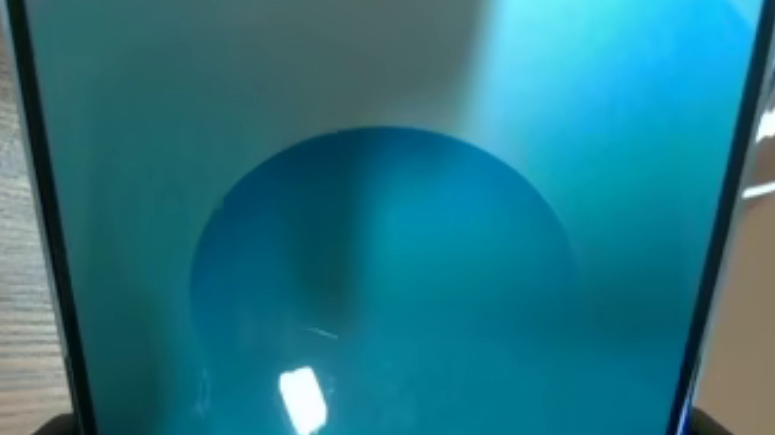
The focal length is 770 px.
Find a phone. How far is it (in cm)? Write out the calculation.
Position in the image: (393, 41)
Edges: (41, 216), (733, 216)
Span in the image = 733 − 41 = 692 px
True span ≈ 6.9 cm
Distance = focal length × true span ÷ span in the image = 770 × 6.9 ÷ 692 = 7.7 cm
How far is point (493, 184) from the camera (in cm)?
7.7
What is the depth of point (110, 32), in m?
0.070
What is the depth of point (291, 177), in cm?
7.6
